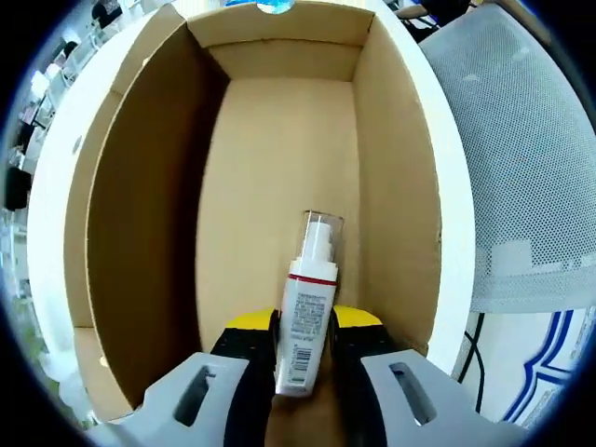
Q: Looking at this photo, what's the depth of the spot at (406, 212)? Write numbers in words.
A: Eight centimetres.
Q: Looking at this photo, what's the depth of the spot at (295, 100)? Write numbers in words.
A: Sixteen centimetres.
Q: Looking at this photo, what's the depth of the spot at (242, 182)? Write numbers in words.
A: Fourteen centimetres.
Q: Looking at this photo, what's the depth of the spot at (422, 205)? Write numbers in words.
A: Seven centimetres.
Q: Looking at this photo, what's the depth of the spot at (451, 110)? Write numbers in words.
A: Eighteen centimetres.
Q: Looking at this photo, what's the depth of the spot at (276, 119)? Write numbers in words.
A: Fifteen centimetres.
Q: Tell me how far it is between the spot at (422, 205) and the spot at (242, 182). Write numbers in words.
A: Twelve centimetres.
